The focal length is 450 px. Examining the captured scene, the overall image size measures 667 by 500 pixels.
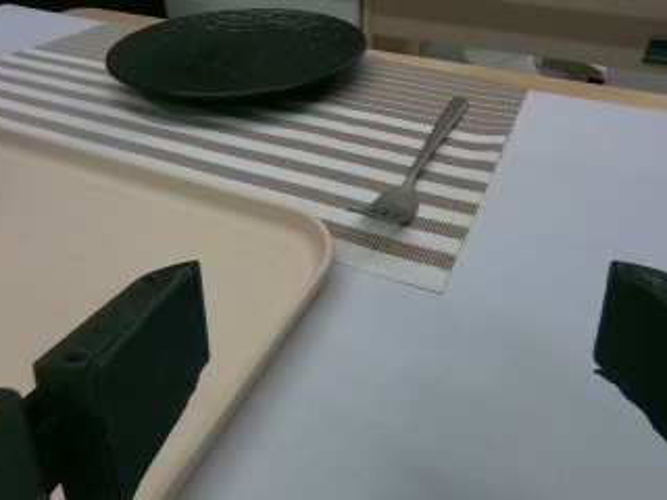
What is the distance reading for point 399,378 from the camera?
16.5cm

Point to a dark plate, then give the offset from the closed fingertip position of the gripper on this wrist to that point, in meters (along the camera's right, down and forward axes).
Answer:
(236, 51), offset (-0.100, -0.182, 0.292)

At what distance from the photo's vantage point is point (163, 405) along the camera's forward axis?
7.7 cm

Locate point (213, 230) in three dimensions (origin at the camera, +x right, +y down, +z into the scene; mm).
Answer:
(-59, -10, 229)

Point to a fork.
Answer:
(420,165)

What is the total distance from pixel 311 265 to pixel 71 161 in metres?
0.172

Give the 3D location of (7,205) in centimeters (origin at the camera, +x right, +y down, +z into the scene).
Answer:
(-17.4, -2.4, 25.0)

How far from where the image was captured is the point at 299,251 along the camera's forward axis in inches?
8.42

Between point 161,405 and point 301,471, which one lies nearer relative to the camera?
point 161,405

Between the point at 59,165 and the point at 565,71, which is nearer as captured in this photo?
the point at 59,165

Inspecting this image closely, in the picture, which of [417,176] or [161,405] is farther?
[417,176]

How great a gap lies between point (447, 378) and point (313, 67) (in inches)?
10.93

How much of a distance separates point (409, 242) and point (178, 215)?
0.392 ft

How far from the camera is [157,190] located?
0.831ft

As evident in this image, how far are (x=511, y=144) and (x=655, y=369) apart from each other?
0.236m

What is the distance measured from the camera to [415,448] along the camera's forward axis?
0.477 ft

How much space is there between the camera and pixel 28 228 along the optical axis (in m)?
0.235

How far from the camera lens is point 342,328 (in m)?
0.184

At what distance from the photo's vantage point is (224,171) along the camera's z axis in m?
0.272

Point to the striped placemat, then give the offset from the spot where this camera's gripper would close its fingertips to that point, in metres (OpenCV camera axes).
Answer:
[263,146], offset (-0.060, -0.072, 0.181)
